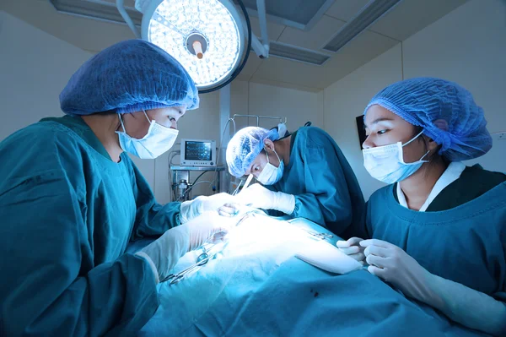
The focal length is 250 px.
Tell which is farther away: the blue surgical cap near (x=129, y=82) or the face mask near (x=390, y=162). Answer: face mask
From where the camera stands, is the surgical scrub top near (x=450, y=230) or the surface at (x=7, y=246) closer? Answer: surface at (x=7, y=246)
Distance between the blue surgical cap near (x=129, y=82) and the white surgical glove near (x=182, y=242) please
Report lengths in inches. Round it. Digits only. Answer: 14
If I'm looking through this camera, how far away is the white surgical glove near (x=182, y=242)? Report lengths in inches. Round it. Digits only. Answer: 22
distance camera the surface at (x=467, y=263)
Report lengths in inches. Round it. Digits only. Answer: 20
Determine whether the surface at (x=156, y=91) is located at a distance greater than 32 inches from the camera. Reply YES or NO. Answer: NO.
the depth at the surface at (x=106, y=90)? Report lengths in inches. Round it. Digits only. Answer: 20
